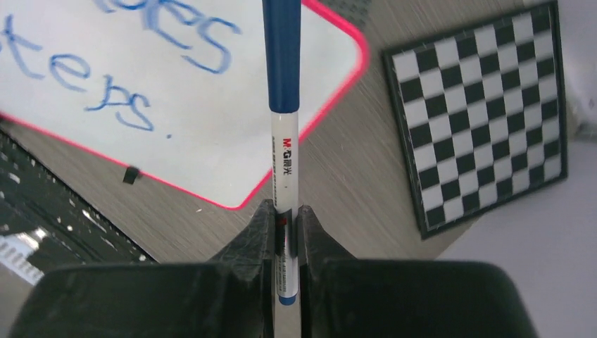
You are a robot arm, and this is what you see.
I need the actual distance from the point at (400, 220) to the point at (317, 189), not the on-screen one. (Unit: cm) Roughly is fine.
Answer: 16
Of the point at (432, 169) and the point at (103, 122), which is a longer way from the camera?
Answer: point at (432, 169)
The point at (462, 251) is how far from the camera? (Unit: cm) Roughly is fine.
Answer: 57
